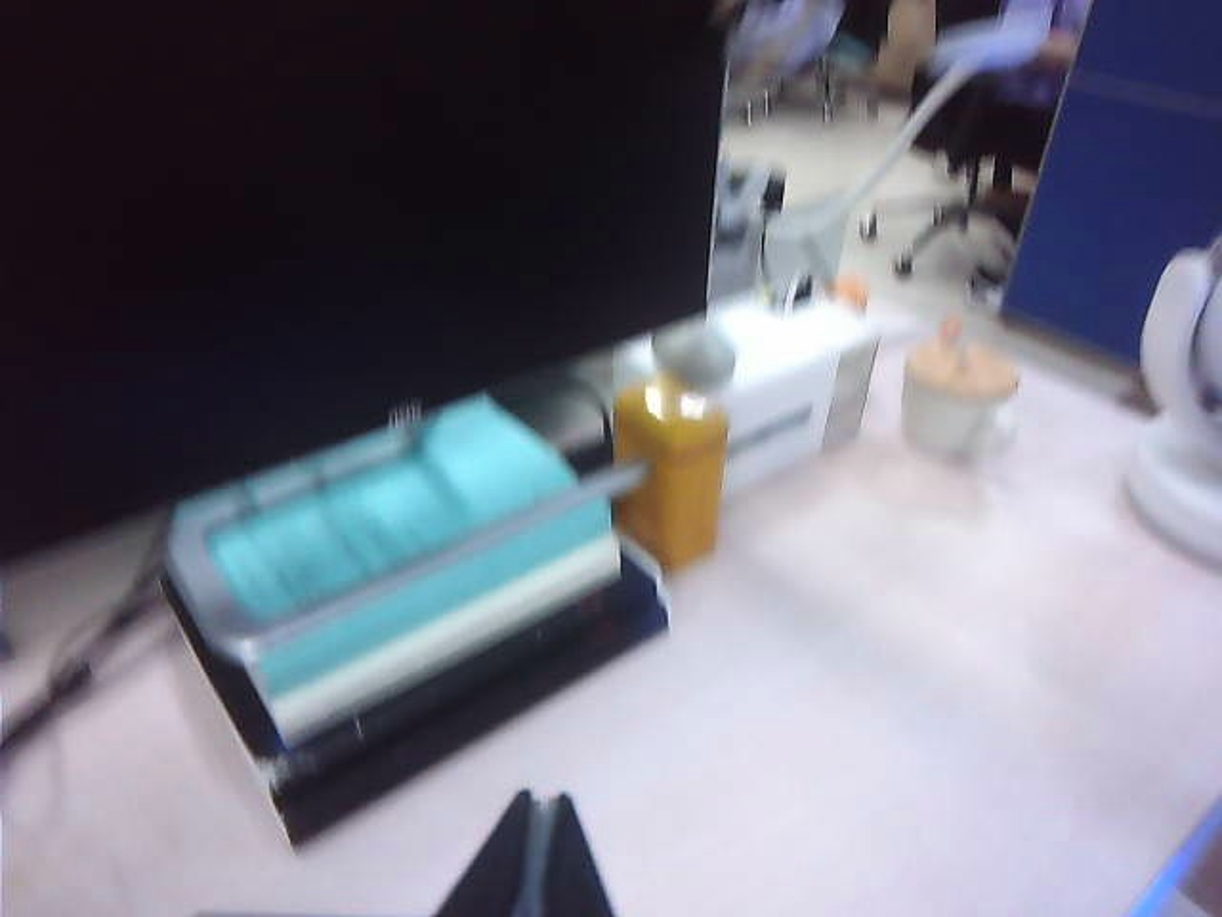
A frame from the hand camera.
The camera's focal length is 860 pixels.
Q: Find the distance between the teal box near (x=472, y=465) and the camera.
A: 66.1 cm
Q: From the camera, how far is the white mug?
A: 84.4 cm
